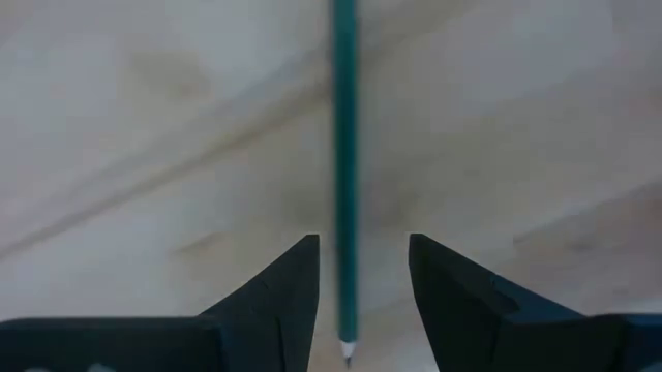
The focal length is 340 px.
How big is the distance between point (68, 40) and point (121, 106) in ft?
0.082

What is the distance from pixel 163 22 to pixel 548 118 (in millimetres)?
124

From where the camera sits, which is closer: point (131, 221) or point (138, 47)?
point (138, 47)

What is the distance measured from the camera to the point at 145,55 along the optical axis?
4.21 inches

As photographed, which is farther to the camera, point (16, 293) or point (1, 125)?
point (16, 293)

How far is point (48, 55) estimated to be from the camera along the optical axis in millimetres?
109

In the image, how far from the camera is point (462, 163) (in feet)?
0.362

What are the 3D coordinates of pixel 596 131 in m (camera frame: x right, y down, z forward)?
(0.083, -0.018, 0.104)

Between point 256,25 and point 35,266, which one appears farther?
point 35,266

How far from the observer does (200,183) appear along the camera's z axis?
0.393 ft

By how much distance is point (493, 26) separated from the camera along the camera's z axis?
97 mm

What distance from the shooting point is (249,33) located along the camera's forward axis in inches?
4.05

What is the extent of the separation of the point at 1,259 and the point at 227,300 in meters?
0.137

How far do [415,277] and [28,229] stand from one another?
149 mm

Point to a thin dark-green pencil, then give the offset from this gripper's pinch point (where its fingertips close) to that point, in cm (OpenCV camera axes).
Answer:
(343,155), offset (-0.6, -2.9, 0.3)

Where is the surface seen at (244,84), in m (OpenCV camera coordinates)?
(-0.028, -0.033, 0.108)

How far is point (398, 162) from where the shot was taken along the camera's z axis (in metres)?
0.112

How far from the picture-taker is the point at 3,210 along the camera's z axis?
130 mm
